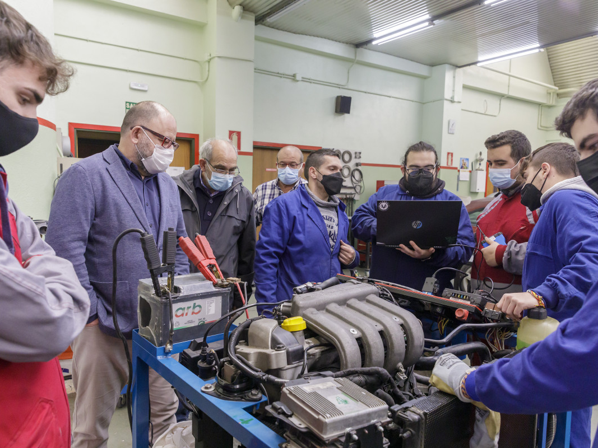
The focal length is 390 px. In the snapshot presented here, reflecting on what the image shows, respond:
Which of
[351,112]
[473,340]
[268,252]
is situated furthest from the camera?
[351,112]

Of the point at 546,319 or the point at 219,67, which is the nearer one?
the point at 546,319

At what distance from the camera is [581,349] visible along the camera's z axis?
2.23 feet

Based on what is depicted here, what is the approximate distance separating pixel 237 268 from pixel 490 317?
5.01 ft

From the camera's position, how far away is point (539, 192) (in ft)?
5.53

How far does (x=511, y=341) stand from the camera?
1512 millimetres

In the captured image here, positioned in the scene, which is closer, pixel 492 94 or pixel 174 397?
pixel 174 397

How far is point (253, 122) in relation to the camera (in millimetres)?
5365

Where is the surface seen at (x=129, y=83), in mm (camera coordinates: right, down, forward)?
(-1912, -1585, 4390)

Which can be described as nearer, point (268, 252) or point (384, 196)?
point (268, 252)

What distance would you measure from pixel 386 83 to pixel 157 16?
3777 mm

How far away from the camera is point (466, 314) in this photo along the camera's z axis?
122 centimetres

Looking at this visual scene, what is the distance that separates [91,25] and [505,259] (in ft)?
14.7

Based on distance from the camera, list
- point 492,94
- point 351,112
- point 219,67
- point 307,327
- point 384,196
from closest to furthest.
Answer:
point 307,327 → point 384,196 → point 219,67 → point 351,112 → point 492,94

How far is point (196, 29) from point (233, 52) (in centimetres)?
58

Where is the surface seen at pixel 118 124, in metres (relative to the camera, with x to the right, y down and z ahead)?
(-2.02, -1.11, 4.37)

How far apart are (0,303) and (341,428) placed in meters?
0.56

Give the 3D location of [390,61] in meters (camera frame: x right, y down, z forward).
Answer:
(1.49, -2.66, 6.46)

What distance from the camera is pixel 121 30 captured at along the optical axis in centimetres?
426

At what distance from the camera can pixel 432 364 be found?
1.06 m

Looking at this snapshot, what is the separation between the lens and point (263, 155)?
221 inches

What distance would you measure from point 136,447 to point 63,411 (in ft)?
1.61

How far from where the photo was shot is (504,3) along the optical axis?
4777 mm
